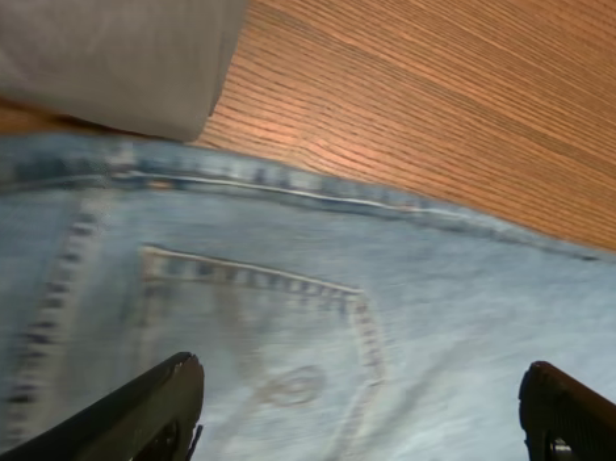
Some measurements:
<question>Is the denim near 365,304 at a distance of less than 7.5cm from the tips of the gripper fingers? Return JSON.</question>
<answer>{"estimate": false}</answer>
